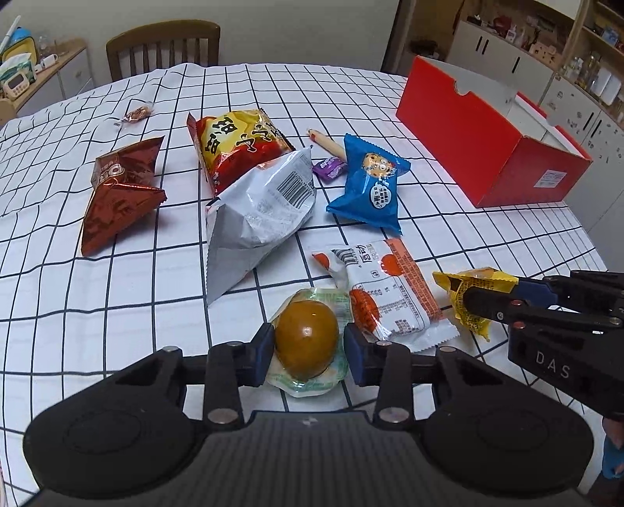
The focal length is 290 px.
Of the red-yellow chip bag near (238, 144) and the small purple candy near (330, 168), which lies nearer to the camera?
the red-yellow chip bag
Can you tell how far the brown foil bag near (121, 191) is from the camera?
~0.176 m
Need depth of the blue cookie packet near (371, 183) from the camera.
~0.225 m
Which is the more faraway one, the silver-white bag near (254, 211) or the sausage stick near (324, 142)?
the sausage stick
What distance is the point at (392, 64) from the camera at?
~2.463 m
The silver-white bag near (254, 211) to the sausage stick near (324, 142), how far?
~0.146 m
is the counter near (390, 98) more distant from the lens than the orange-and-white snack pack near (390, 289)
yes
